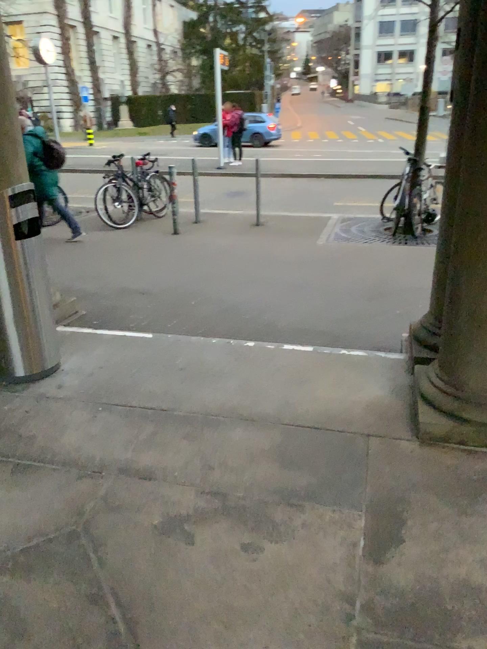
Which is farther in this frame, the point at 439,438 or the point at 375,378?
the point at 375,378

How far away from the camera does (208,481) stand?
2146mm

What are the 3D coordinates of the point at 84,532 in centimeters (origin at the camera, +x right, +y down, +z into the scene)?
(-56, 75, 189)

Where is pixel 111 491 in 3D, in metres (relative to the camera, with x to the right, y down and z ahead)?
(-0.51, 0.68, 2.09)

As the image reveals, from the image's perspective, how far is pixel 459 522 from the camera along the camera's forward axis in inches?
75.0

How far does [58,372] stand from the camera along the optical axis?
3.09m

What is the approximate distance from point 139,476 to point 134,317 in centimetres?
231

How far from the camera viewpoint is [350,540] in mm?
1833

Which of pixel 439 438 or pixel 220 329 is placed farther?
pixel 220 329

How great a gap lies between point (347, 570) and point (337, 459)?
598 millimetres

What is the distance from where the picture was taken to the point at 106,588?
1664 mm

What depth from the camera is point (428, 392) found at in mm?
2428

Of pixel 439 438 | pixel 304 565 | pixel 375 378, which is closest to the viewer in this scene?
pixel 304 565

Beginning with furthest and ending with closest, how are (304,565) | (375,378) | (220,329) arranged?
1. (220,329)
2. (375,378)
3. (304,565)

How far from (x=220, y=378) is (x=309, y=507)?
1.15 metres

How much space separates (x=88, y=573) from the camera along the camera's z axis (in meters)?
1.72

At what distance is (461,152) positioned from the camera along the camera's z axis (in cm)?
254

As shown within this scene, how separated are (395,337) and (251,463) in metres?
2.01

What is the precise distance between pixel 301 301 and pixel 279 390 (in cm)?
193

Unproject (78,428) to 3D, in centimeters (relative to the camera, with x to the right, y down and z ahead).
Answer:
(-77, 52, 253)

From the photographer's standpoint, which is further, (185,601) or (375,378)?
(375,378)

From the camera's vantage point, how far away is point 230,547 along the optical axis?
181 cm

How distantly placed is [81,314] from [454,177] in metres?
2.97
